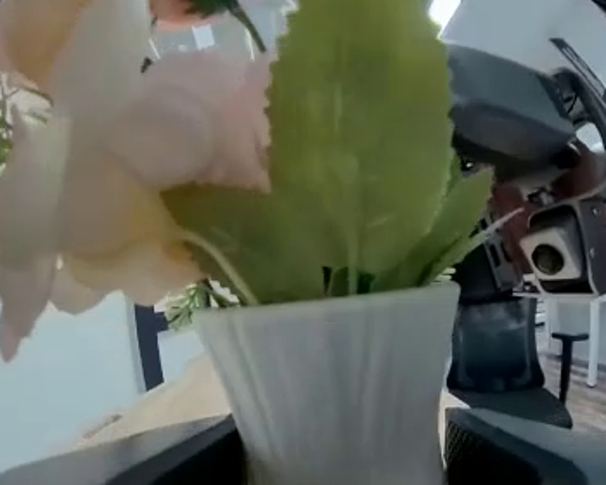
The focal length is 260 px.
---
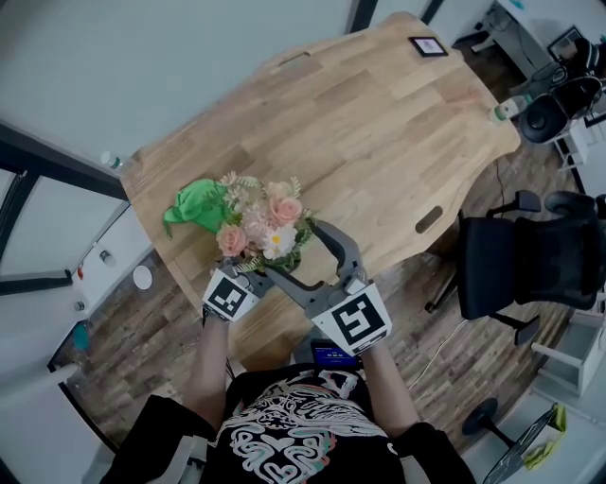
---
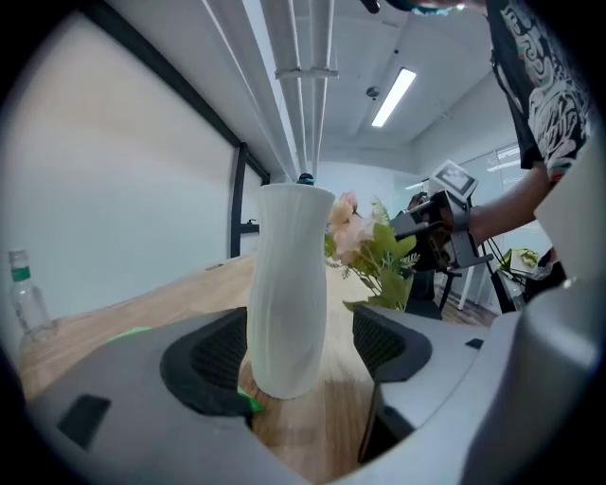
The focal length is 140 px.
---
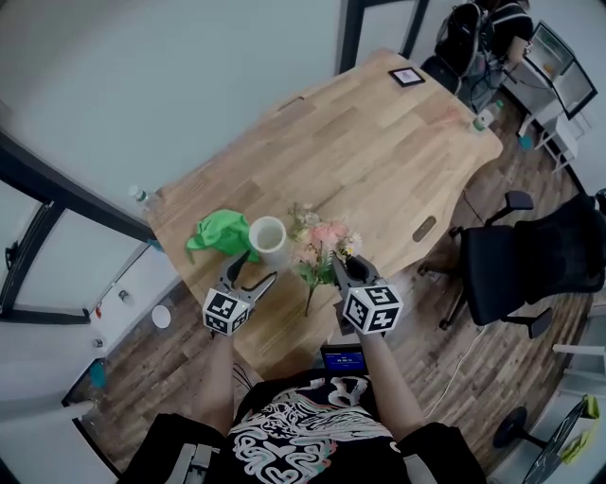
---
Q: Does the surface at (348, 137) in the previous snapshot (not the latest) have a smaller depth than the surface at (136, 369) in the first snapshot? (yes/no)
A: no
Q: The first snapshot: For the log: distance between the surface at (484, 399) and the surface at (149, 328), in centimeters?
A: ~167.2 cm
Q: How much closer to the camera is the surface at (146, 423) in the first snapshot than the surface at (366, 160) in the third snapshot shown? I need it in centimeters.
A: 261.3 cm
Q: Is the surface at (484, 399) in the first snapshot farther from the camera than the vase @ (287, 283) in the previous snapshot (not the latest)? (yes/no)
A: yes
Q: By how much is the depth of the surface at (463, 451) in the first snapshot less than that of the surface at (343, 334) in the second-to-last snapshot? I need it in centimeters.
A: 18.8 cm
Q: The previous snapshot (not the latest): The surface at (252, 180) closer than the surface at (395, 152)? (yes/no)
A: yes
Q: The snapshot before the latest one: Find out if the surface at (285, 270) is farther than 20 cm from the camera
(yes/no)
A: no
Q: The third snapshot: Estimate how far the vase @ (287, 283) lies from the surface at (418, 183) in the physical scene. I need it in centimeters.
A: ~449.1 cm
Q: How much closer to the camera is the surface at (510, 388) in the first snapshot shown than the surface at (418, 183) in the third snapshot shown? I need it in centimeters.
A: 210.1 cm
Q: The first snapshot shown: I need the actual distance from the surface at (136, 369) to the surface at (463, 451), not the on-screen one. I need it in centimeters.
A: ~146.5 cm
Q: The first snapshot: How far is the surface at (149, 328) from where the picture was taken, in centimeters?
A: ~119.1 cm
